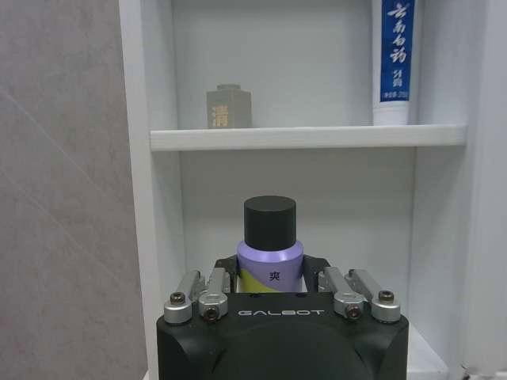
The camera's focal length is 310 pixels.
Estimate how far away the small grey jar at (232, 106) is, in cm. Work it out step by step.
Physical span ~ 4.4 cm
Edges: (207, 106), (251, 106)
Span in the image = 251 - 207 = 44 px
Depth = focal length * physical span / span in the image = 310 * 4.4 / 44 = 31.0 cm
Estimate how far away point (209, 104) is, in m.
0.30
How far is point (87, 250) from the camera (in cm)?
37.3
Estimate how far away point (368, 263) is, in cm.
36.5
